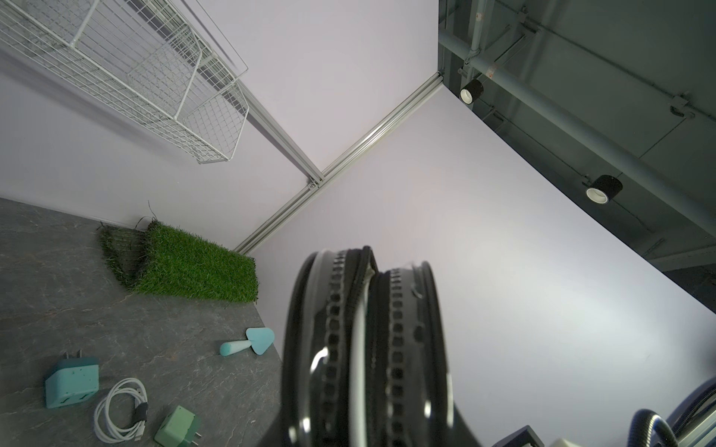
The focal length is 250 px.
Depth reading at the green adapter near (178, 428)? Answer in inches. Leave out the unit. 15
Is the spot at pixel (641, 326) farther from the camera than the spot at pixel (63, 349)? Yes.
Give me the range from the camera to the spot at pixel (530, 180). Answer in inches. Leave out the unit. 30
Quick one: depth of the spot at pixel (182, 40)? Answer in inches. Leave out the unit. 17
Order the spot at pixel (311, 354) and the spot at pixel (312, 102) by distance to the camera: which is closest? spot at pixel (311, 354)
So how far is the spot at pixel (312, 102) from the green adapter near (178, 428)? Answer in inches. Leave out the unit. 26
